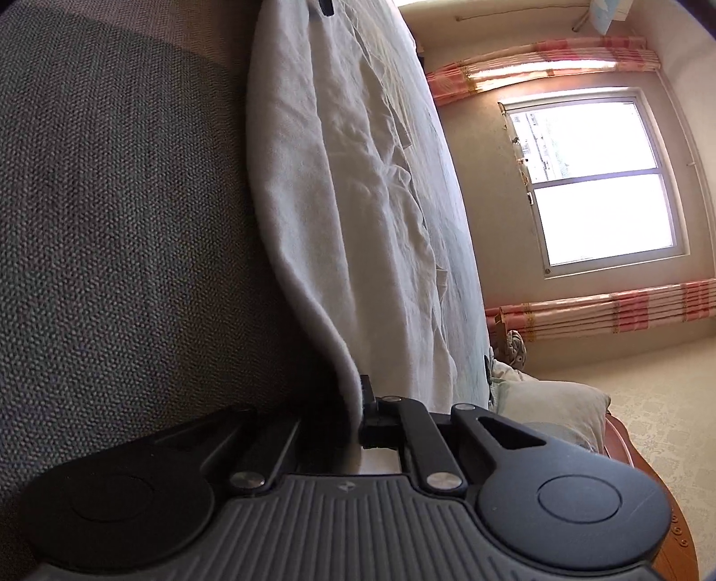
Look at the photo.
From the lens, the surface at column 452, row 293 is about 45 centimetres away.
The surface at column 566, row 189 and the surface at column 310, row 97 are 262 centimetres apart.
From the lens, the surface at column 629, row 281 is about 179 centimetres away.
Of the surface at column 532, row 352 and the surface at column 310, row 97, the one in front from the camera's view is the surface at column 310, row 97.
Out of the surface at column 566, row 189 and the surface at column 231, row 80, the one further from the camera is the surface at column 566, row 189.
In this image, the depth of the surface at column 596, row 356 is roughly 193 centimetres.
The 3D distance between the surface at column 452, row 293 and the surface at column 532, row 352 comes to 211 centimetres.
